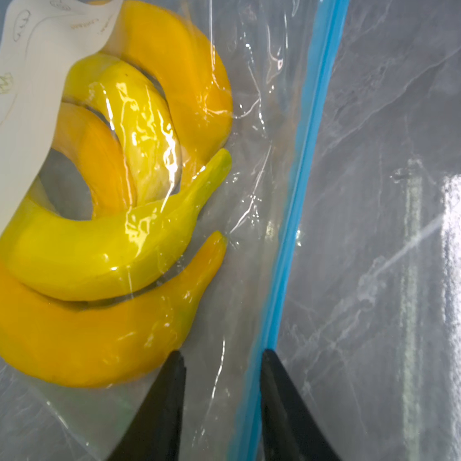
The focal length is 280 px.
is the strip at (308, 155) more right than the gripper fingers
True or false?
True.

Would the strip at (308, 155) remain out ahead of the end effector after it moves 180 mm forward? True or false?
False.

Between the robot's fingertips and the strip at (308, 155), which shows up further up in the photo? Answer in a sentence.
The strip at (308, 155) is further up in the photo.

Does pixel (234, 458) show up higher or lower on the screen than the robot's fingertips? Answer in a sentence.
Pixel (234, 458) is lower in the image.

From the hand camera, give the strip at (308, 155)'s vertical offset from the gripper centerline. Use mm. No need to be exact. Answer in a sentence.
For the arm to point straight at the strip at (308, 155), its up/down shift in the gripper's own frame is 45 mm up.

